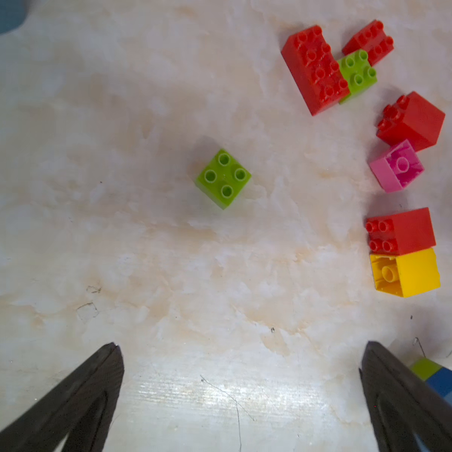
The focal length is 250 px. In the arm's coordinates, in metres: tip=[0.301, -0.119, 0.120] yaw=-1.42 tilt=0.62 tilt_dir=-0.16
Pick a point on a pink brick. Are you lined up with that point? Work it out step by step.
Pink brick: at (397, 167)
Going straight down, the gripper lands at: (208, 301)
Gap right in the picture ≈ 0.164 m
Gap up in the picture ≈ 0.106 m
Picture right, in the arm's axes = (cos(yaw), sin(yaw)) = (cos(-1.42), sin(-1.42)) = (0.150, -0.989)
Picture up, in the arm's axes = (-sin(yaw), cos(yaw)) = (0.989, 0.150)
Move = gap right * picture right + gap up * picture up = 0.164 * (0.150, -0.989) + 0.106 * (0.989, 0.150) = (0.129, -0.146) m
New position = tip + move = (0.301, -0.119) + (0.129, -0.146) = (0.430, -0.265) m
Distance to move = sqrt(0.129^2 + (-0.146)^2) = 0.195 m
Lined up (within 0.02 m)? 0.195 >= 0.02, so no
